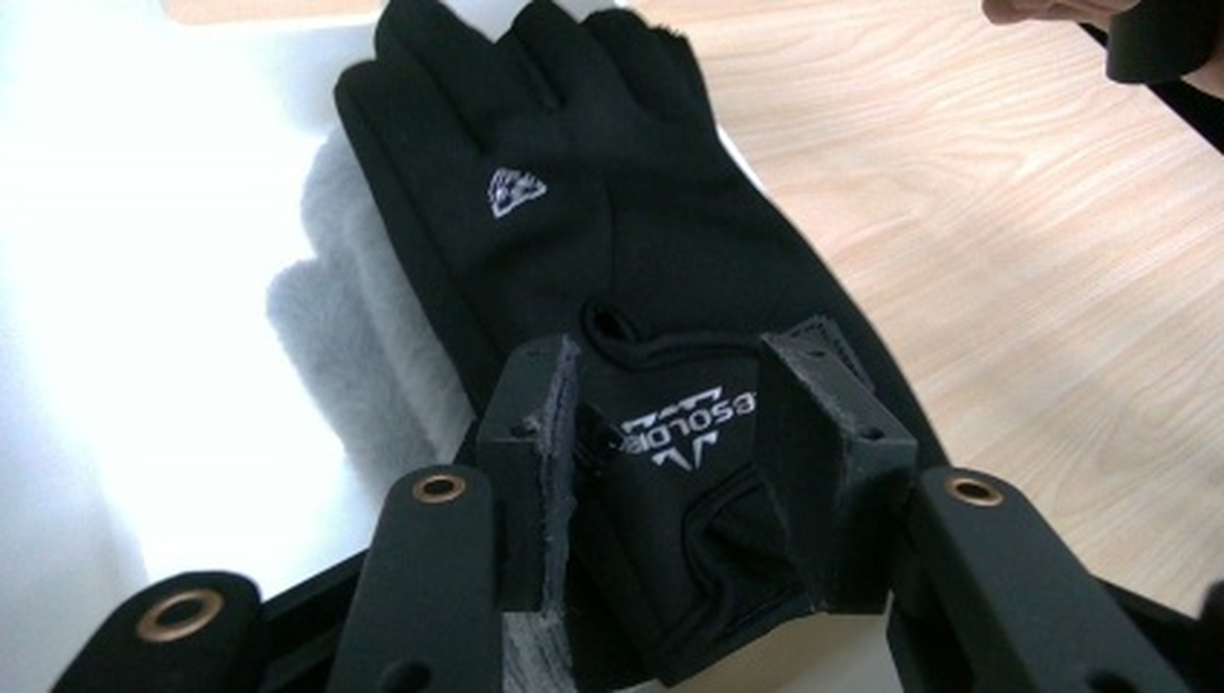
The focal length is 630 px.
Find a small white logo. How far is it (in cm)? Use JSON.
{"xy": [674, 428], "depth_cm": 14.0}
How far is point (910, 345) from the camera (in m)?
0.305
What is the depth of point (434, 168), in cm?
16.7
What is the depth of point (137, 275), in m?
0.219
